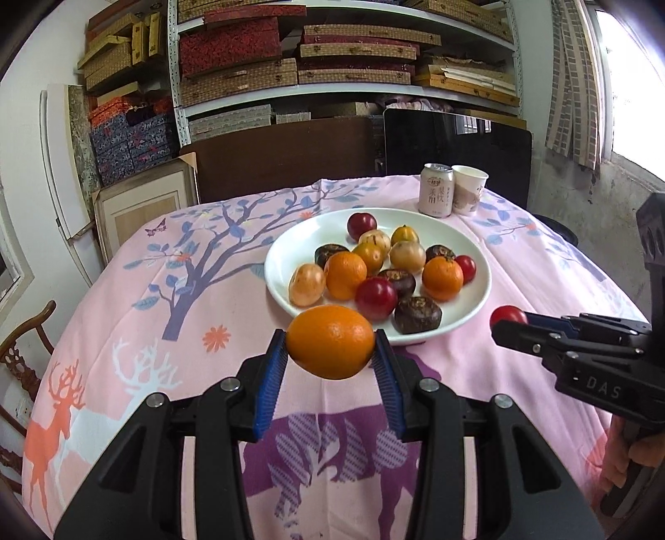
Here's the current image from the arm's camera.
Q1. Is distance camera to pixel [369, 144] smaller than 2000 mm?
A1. Yes.

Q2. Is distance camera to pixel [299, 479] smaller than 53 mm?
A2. No.

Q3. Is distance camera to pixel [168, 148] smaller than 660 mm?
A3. No.

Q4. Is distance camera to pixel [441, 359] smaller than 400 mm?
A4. Yes.

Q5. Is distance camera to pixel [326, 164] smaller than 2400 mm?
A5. Yes.

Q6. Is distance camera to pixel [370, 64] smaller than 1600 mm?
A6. Yes.

